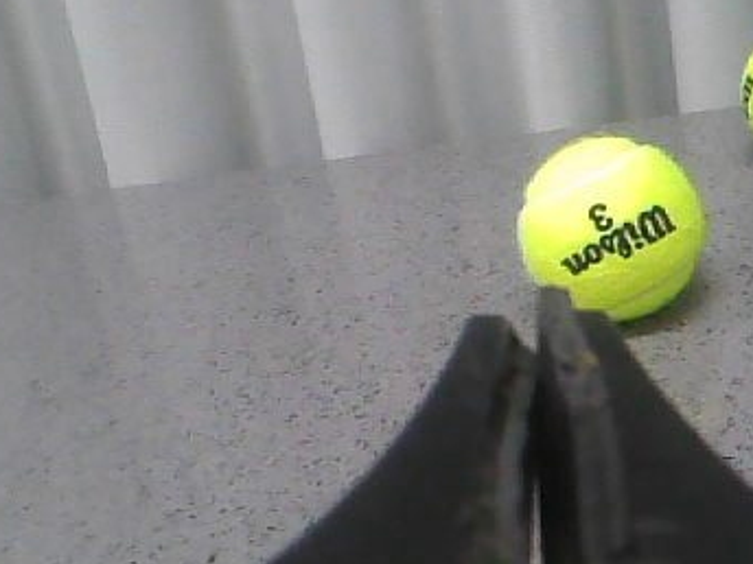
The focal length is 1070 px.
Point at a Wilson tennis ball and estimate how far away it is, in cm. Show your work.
Location: (609, 226)
Endpoints: (526, 192), (698, 256)
Size in the image = √((698 - 526)² + (256 - 192)²) = 184 px
Physical size ≈ 6.5 cm
Distance from the camera = focal length × physical size / size in the image = 1070 × 6.5 / 184 = 37.8 cm
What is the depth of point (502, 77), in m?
0.676
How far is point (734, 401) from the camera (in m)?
0.331
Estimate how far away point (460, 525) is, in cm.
7.5
